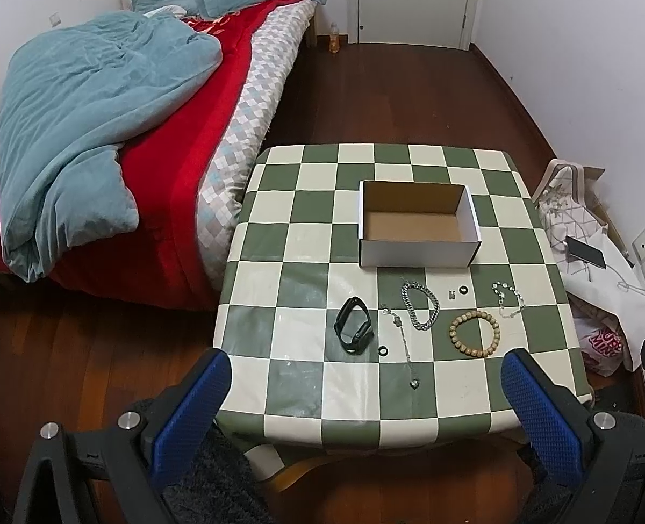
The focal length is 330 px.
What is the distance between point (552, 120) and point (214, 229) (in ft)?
4.796

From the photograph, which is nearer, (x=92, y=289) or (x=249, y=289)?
(x=249, y=289)

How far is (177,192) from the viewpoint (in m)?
0.571

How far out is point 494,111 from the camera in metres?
1.476

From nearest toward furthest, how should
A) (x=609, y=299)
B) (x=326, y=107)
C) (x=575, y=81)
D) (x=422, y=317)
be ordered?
(x=422, y=317)
(x=609, y=299)
(x=575, y=81)
(x=326, y=107)

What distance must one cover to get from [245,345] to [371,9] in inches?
92.59

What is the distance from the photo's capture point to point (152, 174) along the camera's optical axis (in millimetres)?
596

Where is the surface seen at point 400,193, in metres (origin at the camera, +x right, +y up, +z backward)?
(0.128, 0.114, -0.524)

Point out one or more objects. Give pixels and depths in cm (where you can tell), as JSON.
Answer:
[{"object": "black watch band", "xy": [354, 326]}, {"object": "silver chain bracelet", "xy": [421, 304]}, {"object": "thin silver necklace", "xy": [396, 321]}, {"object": "bed", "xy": [109, 148], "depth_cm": 58.0}, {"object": "crystal bracelet", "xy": [508, 299]}, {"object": "wooden bead bracelet", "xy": [475, 334]}]

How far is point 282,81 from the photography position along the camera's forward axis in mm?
954

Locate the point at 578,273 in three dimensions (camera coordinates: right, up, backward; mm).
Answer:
(697, -36, -708)

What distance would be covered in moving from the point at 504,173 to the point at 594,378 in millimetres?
705

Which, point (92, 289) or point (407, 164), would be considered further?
point (92, 289)

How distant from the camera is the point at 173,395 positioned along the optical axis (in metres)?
0.086

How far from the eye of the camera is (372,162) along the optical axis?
63.8cm

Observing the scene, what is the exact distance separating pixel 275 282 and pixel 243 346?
0.112 metres

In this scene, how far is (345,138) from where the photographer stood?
54.11 inches

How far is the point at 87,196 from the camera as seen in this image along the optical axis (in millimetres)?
500
